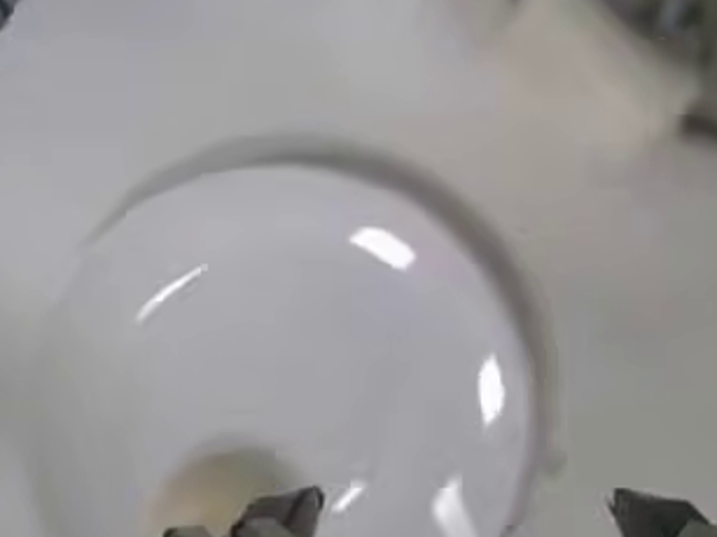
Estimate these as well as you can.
(1) Find the depth of the point at (641, 59). No need to be exact.
Solution: 17 inches
(2) So how far away from us is the point at (166, 514) in this picture? No need to be exact.
Solution: 19 inches
(3) Estimate how far from the lens the point at (202, 472) is. No need to be exact.
Solution: 19 inches
